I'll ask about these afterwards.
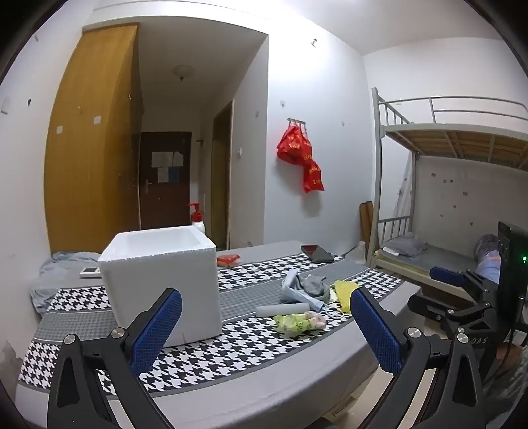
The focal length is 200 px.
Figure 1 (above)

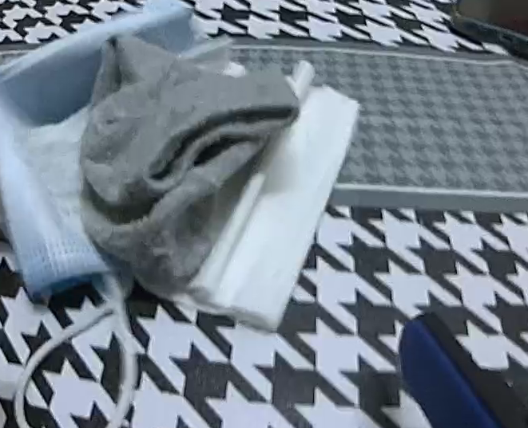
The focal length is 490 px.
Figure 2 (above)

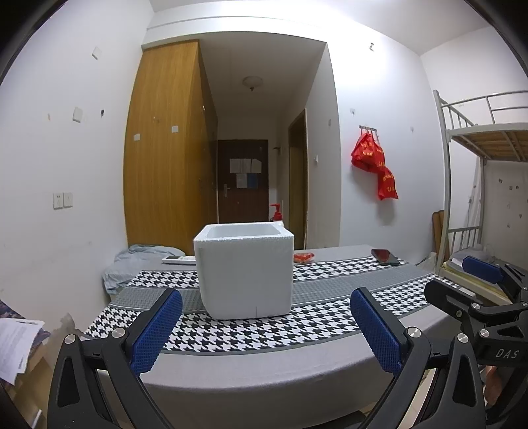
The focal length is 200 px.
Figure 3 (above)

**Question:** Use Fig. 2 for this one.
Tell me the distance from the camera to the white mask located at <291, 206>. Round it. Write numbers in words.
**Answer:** seventeen centimetres

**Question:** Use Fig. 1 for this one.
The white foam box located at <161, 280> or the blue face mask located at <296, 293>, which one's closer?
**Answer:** the white foam box

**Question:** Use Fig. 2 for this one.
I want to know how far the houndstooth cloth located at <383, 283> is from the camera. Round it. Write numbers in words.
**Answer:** sixteen centimetres

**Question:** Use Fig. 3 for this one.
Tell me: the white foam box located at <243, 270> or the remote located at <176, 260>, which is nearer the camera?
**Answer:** the white foam box

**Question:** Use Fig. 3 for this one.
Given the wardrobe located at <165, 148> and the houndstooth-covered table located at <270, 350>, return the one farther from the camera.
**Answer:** the wardrobe

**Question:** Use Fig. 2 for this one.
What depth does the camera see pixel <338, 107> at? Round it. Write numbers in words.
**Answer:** twenty-one centimetres

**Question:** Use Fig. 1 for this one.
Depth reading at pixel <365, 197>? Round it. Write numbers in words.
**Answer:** two hundred thirty-six centimetres

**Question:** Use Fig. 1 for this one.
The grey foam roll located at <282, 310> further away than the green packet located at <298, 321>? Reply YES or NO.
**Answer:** YES

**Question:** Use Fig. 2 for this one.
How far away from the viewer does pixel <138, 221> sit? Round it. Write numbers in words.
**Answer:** fourteen centimetres

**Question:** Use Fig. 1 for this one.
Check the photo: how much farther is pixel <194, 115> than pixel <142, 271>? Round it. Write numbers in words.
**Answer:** three hundred twenty-five centimetres

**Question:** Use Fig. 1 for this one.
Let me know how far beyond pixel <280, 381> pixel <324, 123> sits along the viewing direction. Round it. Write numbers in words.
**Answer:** one hundred fifty-nine centimetres

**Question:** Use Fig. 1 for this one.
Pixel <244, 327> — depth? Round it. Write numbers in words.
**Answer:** thirty-four centimetres

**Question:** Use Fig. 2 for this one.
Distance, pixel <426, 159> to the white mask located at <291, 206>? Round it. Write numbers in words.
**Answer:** seven centimetres

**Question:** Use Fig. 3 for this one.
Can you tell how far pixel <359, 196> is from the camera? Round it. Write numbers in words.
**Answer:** one hundred sixty-one centimetres

